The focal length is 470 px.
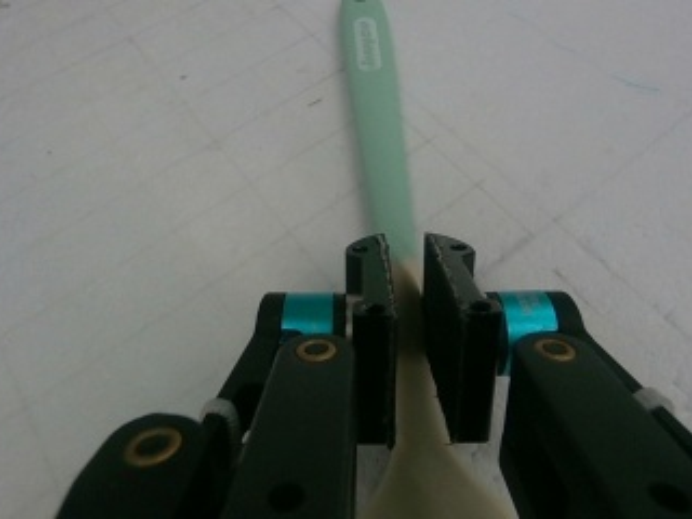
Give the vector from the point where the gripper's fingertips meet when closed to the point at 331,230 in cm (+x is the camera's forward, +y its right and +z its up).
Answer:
(0.8, -1.5, 1.4)

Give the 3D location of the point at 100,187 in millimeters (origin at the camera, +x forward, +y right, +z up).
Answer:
(130, -67, 20)

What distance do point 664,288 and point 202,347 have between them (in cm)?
10.8

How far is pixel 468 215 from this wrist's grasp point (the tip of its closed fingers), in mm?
28

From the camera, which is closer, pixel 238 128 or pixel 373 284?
pixel 373 284

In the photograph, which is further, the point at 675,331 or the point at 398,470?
the point at 675,331

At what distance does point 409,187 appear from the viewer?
0.124 metres

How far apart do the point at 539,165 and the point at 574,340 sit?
70 mm

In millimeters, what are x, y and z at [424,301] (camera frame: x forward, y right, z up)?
(94, 16, -8)

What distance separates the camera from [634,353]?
0.102m

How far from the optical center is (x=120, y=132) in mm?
139

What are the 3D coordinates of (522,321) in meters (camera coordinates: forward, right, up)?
(0.077, 0.029, -0.010)

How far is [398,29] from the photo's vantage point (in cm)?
15.3

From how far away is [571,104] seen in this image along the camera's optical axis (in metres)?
0.135

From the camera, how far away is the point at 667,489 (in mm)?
46

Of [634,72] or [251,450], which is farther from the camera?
[634,72]

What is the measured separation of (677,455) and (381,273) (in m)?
0.049

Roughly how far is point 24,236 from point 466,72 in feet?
0.435

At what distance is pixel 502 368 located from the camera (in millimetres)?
77

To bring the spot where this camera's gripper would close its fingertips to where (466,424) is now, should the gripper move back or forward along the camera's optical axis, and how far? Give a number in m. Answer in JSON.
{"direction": "back", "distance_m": 0.035}

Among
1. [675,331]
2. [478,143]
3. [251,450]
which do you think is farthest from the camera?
[478,143]

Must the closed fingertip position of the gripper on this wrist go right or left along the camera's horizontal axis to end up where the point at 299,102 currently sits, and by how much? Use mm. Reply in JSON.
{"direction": "left", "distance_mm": 25}

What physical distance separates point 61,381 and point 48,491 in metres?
0.023

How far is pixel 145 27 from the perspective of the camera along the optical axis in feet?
0.523

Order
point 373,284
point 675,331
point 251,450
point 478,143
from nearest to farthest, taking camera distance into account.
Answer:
1. point 251,450
2. point 373,284
3. point 675,331
4. point 478,143

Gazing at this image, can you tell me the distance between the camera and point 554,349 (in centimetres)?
6.9

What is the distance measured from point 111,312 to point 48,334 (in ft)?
0.049
